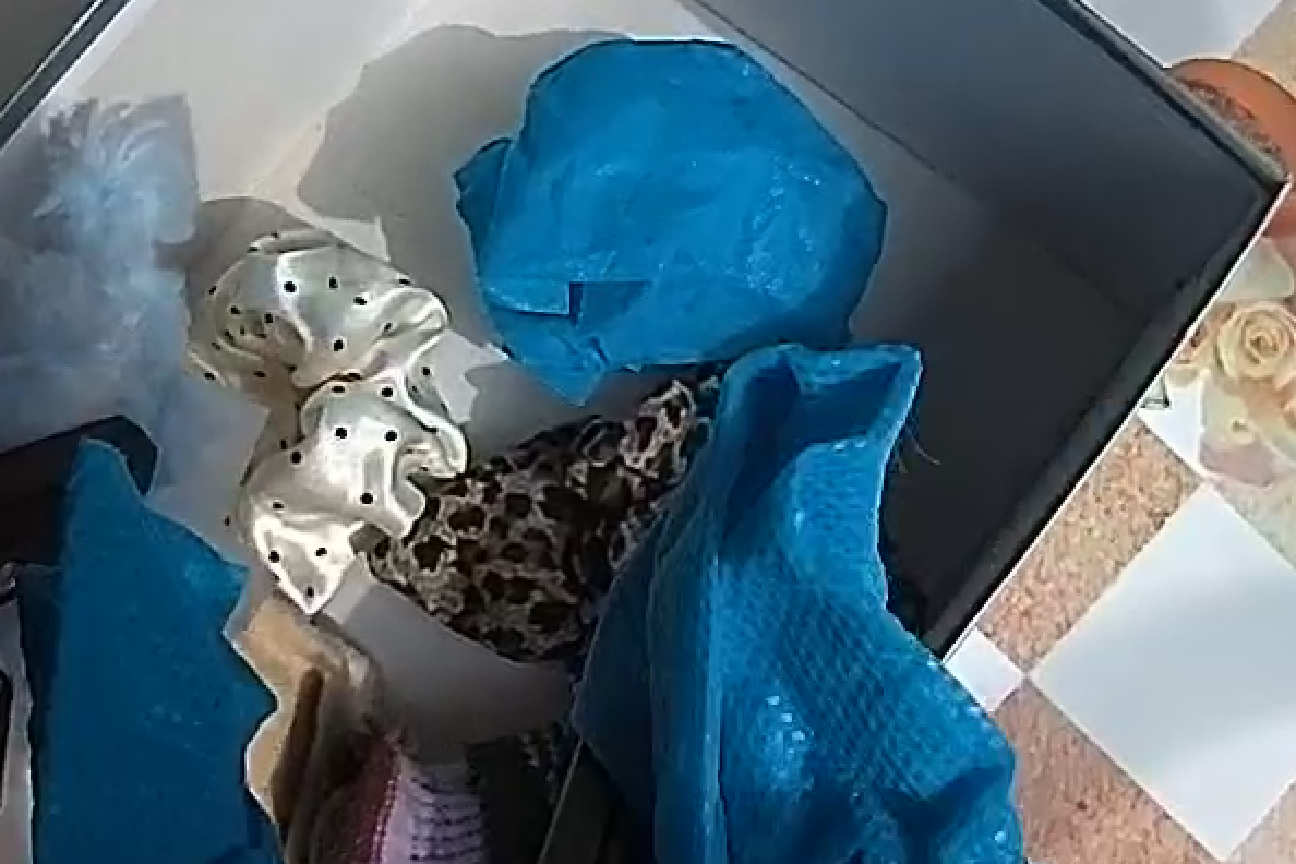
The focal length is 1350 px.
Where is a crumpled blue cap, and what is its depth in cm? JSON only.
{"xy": [670, 225], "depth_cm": 24.7}
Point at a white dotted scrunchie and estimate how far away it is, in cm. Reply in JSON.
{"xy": [321, 400], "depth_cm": 27.0}
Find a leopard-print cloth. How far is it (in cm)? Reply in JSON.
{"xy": [540, 542], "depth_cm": 28.1}
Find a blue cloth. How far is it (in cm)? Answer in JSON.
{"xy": [801, 727], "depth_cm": 9.6}
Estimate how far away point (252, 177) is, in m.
0.320
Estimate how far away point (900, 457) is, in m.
0.309
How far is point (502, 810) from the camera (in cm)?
25.2
